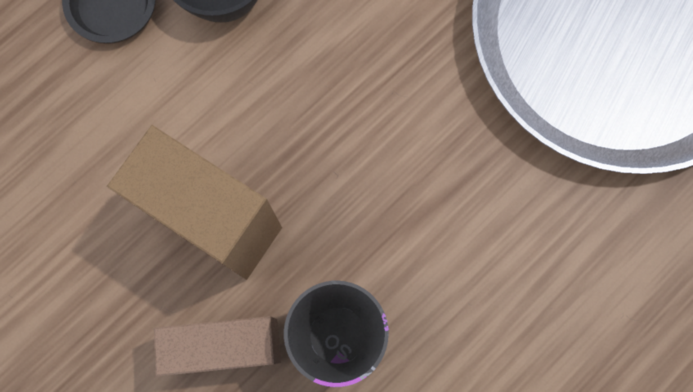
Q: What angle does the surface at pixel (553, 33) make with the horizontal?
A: 0 degrees
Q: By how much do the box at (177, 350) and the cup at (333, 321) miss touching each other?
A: 0.009 m
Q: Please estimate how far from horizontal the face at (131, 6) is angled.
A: 0 degrees
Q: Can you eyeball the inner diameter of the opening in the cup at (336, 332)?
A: 0.045 m
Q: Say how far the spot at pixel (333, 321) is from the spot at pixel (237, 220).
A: 0.099 m
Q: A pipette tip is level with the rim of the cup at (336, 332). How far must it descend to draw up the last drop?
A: 0.060 m
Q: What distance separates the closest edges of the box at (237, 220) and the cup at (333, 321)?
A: 0.034 m
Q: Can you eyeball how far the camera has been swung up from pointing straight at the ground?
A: 12 degrees
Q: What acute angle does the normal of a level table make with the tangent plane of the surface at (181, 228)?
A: 89 degrees
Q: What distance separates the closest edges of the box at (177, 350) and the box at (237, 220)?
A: 0.023 m
